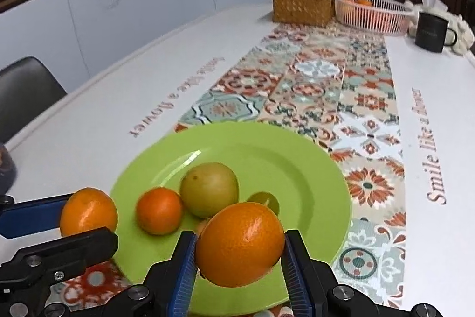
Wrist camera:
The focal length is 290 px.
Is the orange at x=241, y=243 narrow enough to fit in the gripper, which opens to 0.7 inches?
No
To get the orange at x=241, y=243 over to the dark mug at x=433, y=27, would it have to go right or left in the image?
Right
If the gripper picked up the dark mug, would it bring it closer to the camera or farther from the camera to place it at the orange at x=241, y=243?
Closer
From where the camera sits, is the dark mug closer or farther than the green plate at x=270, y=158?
Farther
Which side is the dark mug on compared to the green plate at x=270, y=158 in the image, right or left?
Right
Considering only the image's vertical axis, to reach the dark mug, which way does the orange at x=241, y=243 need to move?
Up
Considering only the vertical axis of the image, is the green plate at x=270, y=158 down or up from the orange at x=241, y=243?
Up
